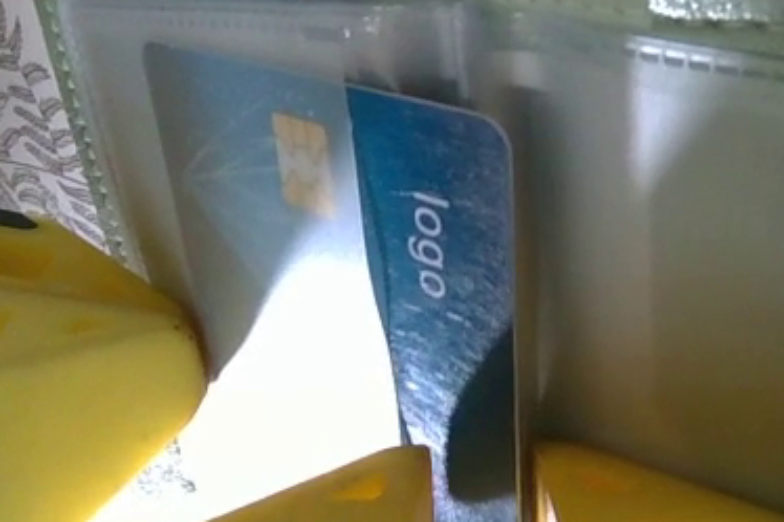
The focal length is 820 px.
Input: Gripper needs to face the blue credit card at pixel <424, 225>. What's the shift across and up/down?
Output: left by 0.6 centimeters and up by 3.0 centimeters
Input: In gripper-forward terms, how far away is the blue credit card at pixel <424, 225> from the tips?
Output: 0.6 centimeters
